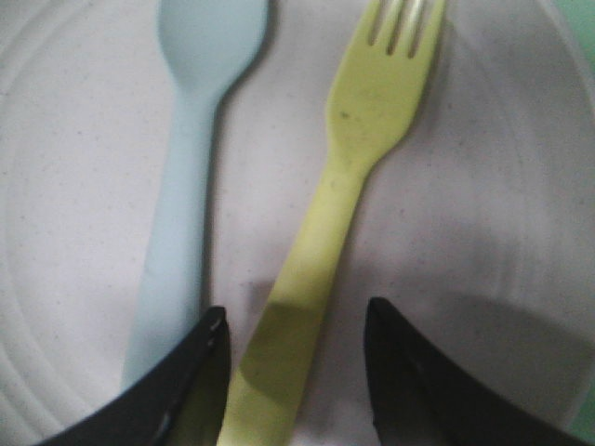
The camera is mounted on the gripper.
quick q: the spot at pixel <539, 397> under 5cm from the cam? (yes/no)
No
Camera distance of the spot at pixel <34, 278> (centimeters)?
13.5
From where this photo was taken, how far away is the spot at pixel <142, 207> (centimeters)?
13.4
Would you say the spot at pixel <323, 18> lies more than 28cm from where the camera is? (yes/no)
No
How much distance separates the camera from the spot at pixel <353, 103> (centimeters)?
12.5
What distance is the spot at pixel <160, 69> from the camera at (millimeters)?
135
